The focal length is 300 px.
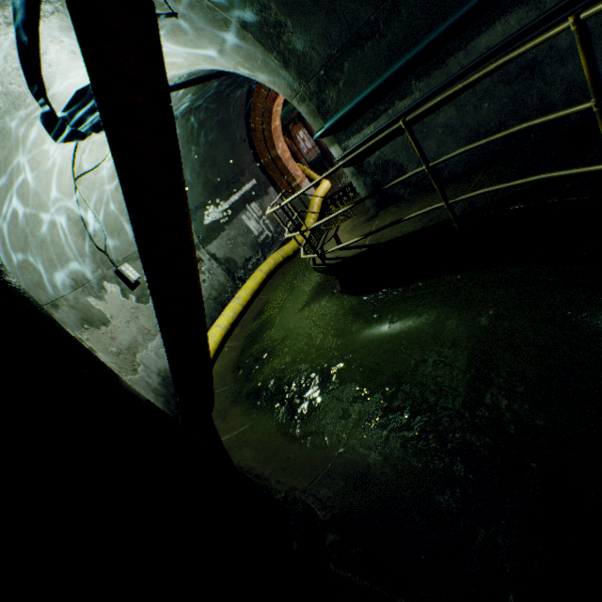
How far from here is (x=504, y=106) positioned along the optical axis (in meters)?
3.55

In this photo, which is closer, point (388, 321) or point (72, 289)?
point (388, 321)

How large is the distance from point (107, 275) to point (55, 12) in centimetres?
410

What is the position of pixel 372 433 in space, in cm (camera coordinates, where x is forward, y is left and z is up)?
(304, -73, -133)

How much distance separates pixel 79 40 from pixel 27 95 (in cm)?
252

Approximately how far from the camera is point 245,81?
7.87 m

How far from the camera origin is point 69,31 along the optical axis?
2.82 meters

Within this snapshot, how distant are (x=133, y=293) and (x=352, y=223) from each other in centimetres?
466

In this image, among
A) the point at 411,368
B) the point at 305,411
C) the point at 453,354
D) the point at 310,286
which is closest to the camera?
the point at 453,354

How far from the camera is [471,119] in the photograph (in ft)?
12.6

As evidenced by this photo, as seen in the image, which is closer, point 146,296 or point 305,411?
point 305,411

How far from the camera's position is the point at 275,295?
27.3 ft

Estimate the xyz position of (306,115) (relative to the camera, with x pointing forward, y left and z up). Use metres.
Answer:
(4.70, -0.08, 2.90)

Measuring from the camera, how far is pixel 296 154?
30484mm

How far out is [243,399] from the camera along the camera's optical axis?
518cm

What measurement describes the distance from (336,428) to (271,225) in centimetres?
819

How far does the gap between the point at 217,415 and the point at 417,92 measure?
5534mm

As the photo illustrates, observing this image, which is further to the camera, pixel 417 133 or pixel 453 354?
pixel 417 133

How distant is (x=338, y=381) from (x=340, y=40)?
4.46 metres

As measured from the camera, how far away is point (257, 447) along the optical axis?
3783 millimetres

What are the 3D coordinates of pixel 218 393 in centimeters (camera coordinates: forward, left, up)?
(566, 155, -174)

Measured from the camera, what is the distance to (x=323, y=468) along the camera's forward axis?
114 inches

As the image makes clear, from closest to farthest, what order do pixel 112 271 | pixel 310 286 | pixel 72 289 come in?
pixel 72 289 < pixel 112 271 < pixel 310 286
